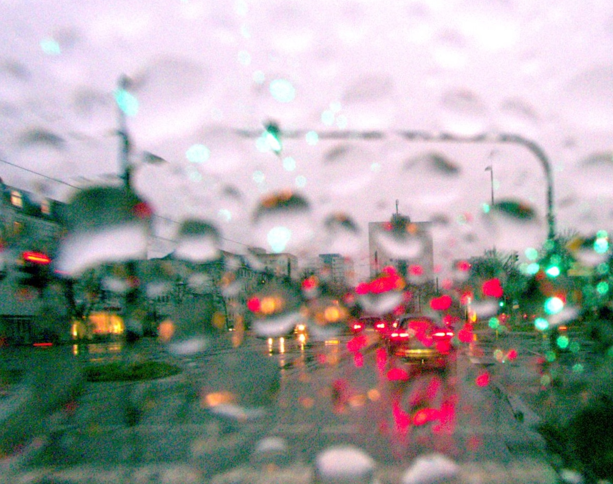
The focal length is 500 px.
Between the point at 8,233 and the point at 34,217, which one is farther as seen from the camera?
the point at 34,217

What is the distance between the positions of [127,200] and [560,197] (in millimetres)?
11982

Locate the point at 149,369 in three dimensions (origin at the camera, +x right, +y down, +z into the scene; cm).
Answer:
(-432, 372, 1571)

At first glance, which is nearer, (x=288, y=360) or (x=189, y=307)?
(x=288, y=360)

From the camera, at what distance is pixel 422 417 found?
11.8 meters

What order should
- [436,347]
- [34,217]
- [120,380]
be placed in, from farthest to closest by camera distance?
[34,217], [120,380], [436,347]

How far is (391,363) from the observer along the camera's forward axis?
484 inches

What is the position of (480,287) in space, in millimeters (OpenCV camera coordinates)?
(16648, 4122, 45735)

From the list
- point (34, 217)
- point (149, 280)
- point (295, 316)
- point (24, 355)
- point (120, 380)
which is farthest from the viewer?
point (149, 280)

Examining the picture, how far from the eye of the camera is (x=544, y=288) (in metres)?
9.96

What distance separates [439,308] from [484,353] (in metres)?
1.63

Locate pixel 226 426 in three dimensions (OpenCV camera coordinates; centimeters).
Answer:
(-108, 261, 737)

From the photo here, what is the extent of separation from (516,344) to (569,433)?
5.05m

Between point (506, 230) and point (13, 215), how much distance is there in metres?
61.7

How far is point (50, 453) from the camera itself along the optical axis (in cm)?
1232

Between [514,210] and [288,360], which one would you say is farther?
[288,360]

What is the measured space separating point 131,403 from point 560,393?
1170 cm

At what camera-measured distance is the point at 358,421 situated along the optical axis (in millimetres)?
7054

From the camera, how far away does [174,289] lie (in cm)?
8167

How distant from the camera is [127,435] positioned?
7.21 metres

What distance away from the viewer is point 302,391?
10542 millimetres

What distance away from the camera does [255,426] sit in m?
7.31

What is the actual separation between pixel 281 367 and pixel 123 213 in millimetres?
33163
